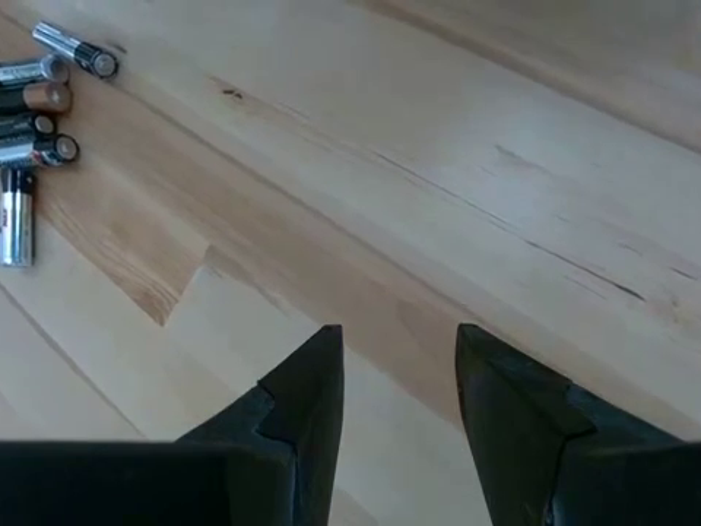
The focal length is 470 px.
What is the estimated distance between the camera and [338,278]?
17.6cm

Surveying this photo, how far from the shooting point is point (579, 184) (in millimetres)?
149

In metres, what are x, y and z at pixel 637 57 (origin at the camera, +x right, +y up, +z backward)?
(0.090, 0.064, -0.147)

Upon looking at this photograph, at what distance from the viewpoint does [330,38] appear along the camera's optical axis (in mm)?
188

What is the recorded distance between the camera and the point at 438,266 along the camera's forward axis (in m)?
0.16

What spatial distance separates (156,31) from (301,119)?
9.5 cm

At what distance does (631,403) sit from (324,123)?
14.2 centimetres

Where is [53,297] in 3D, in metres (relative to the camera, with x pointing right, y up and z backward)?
(-0.147, -0.017, -0.231)

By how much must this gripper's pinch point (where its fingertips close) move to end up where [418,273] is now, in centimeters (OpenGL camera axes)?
(1.3, 1.6, -5.6)

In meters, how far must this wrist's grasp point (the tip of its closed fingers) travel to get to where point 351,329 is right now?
0.07

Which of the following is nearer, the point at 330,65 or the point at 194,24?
the point at 330,65

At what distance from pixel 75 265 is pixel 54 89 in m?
0.09

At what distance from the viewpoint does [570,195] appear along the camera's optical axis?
0.492ft

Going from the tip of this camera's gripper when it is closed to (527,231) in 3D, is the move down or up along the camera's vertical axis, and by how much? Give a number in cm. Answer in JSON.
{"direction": "up", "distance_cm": 3.0}

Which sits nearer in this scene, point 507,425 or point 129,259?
point 507,425

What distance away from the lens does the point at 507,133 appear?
0.16m

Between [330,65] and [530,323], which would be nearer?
[530,323]

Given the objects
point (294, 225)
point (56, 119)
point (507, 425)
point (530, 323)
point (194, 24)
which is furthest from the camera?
point (56, 119)

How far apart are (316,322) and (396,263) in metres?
0.04

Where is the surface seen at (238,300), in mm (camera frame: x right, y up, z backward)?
(-45, -15, -191)

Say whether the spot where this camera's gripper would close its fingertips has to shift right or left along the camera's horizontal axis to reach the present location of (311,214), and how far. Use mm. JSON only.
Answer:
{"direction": "left", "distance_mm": 26}

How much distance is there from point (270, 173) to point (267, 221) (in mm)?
20

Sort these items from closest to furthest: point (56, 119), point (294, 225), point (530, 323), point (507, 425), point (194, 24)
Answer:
point (507, 425) < point (530, 323) < point (294, 225) < point (194, 24) < point (56, 119)

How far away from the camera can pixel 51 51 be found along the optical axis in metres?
0.24

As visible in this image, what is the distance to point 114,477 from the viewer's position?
3.6cm

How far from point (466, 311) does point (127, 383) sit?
151mm

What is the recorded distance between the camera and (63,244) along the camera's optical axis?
0.23 meters
